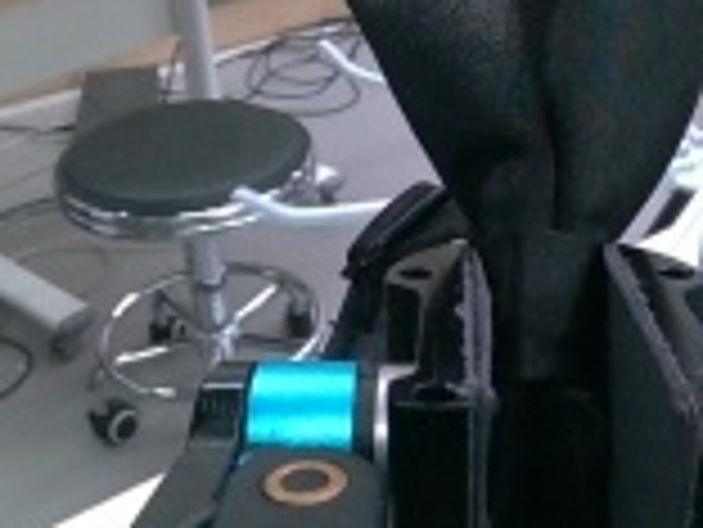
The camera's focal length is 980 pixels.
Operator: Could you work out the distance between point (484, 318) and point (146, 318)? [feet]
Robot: 5.1 feet
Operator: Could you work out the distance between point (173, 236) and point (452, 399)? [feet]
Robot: 3.6 feet
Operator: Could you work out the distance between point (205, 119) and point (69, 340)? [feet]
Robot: 1.6 feet
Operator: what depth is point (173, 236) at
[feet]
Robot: 3.8 feet
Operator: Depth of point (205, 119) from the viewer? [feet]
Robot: 4.4 feet
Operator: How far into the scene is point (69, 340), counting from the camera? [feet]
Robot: 5.3 feet
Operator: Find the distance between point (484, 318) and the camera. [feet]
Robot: 0.3 feet
